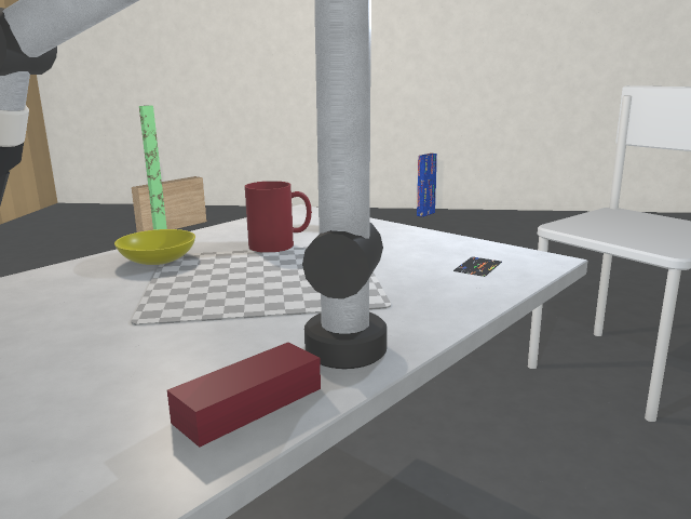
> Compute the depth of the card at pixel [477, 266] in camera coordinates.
Approximately 0.978m
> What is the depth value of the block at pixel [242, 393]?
Approximately 0.545m
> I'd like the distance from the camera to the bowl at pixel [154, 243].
Approximately 1.073m
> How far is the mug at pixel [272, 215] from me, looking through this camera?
Approximately 1.043m
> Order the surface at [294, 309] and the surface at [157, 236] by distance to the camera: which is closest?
The surface at [294, 309]
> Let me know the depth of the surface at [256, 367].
Approximately 0.588m
